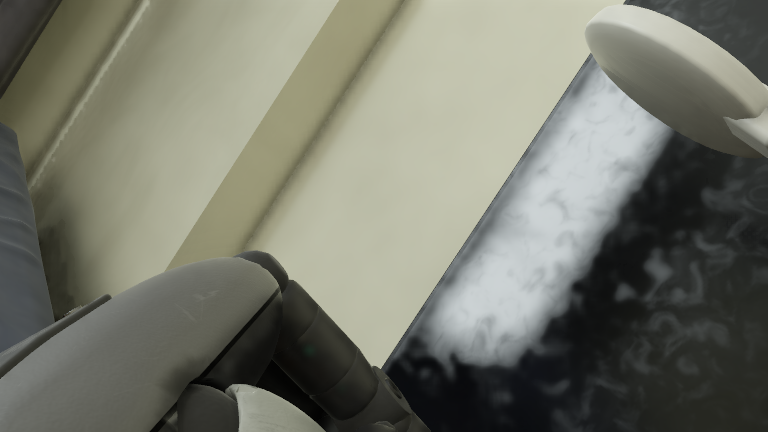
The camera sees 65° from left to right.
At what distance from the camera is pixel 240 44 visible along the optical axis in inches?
59.20

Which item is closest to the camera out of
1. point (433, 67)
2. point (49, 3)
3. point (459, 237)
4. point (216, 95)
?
point (459, 237)

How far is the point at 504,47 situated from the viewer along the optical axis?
3.435 ft

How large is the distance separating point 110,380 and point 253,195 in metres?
1.272

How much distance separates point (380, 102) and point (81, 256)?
0.970 meters

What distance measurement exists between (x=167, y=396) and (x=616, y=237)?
69.2cm

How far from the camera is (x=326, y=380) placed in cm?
12.2

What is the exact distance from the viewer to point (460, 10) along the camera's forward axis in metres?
1.175

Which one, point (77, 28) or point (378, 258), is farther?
point (77, 28)

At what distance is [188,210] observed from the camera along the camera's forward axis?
4.309 feet

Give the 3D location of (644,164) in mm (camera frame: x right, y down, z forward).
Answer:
(306, -60, 711)

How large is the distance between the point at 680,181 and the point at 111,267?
4.199 feet

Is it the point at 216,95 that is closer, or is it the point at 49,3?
the point at 216,95

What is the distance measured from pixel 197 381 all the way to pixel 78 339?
16 millimetres

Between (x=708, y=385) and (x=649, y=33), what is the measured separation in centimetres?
34.4

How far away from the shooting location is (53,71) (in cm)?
234.2

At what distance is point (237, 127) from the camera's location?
1.320m

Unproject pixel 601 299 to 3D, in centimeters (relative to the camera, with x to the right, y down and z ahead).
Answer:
(24.3, 9.3, 67.9)

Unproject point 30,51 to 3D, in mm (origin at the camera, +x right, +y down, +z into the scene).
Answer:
(-1328, -618, 2278)

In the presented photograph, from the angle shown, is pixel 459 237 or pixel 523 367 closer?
pixel 523 367

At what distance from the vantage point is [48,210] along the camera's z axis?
6.670ft

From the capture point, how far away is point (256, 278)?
0.106m

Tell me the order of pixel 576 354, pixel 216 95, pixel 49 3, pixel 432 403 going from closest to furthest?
pixel 576 354
pixel 432 403
pixel 216 95
pixel 49 3
